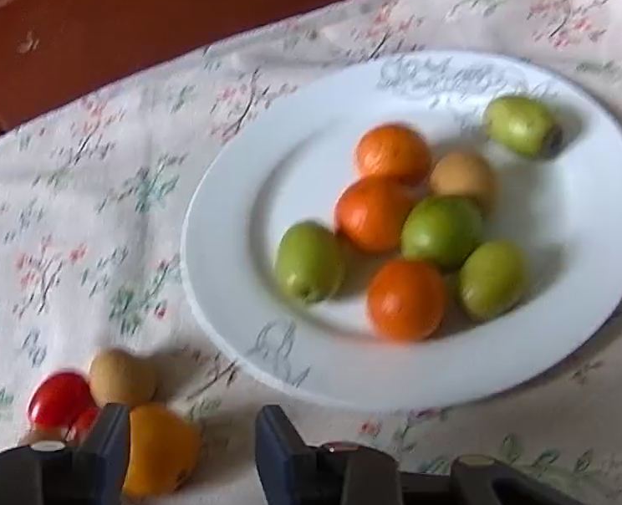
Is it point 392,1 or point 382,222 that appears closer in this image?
point 382,222

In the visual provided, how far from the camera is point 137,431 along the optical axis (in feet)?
0.662

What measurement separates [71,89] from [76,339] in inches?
8.23

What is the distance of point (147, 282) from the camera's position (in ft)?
0.951

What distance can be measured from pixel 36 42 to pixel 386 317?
306 mm

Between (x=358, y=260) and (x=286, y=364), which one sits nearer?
(x=286, y=364)

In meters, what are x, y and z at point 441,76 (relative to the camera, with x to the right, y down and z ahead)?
(0.070, -0.090, 0.311)

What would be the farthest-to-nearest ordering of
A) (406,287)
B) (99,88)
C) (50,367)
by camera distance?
1. (99,88)
2. (50,367)
3. (406,287)

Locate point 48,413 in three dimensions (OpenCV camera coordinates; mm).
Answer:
(-108, 67, 236)

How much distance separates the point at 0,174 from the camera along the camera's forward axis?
0.399 meters

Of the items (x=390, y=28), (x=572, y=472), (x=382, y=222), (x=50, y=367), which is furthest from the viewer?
(x=390, y=28)

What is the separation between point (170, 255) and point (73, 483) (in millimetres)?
213

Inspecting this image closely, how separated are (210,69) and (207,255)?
16.7 centimetres

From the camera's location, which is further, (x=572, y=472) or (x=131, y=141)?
(x=131, y=141)

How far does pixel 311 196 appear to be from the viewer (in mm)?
289

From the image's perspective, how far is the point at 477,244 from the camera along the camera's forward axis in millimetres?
226

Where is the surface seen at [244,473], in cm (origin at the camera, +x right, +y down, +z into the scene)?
(-2.2, 7.8, 21.1)

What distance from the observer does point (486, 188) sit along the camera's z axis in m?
0.241

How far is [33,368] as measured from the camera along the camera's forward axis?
273 millimetres

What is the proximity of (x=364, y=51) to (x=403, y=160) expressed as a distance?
0.135 m

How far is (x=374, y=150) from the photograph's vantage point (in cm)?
25.9

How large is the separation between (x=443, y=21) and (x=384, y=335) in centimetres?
22.5

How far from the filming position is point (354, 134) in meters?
0.309
